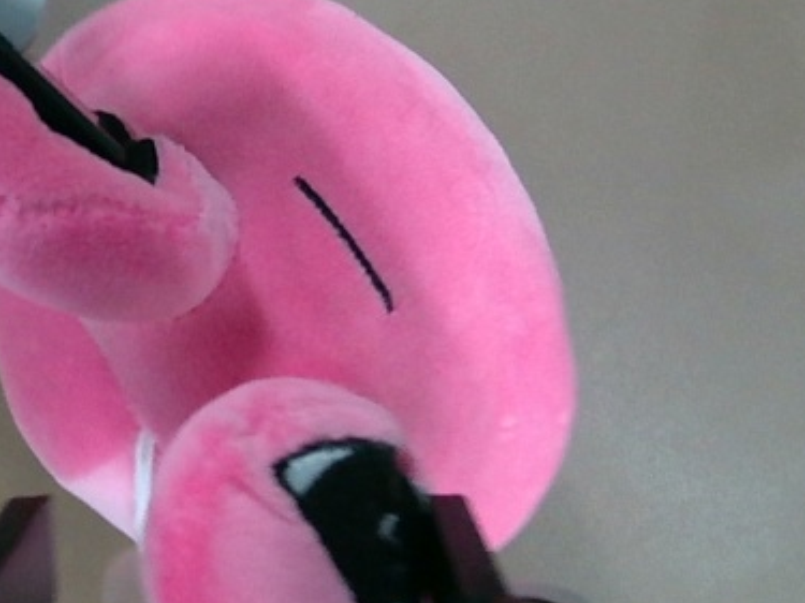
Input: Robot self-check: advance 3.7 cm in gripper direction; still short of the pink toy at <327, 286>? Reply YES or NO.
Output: NO.
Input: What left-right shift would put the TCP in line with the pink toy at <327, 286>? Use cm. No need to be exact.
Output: Around 2 cm to the right.
